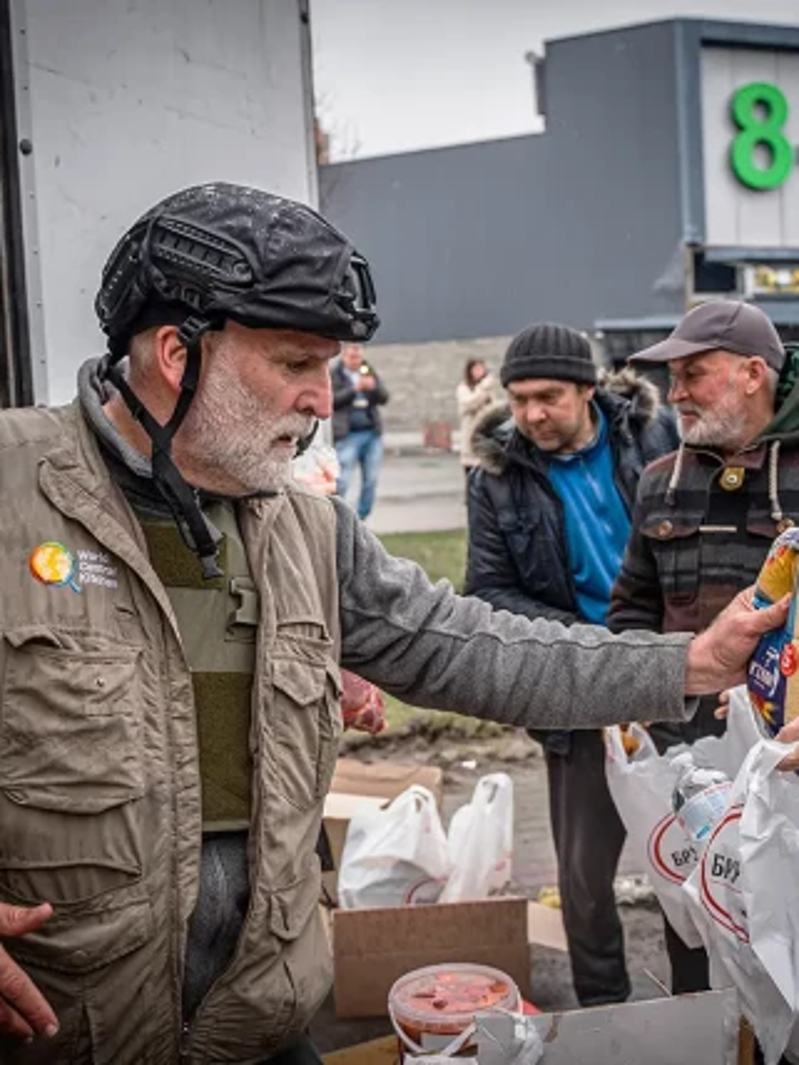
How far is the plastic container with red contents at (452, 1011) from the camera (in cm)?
294.5
